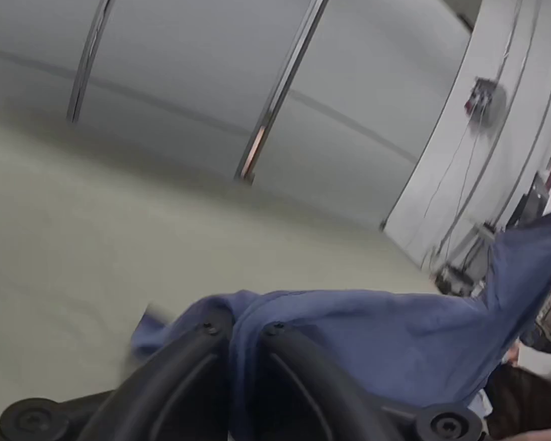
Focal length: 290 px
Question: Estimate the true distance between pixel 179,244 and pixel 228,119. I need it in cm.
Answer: It comes to 99.6 cm.

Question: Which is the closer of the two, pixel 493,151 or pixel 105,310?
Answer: Going with pixel 105,310.

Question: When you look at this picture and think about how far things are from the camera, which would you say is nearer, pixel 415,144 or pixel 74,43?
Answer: pixel 74,43

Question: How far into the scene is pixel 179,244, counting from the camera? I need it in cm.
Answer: It's about 63.2 cm away.

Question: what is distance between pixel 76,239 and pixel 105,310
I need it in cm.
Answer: About 17.7 cm, straight-line.

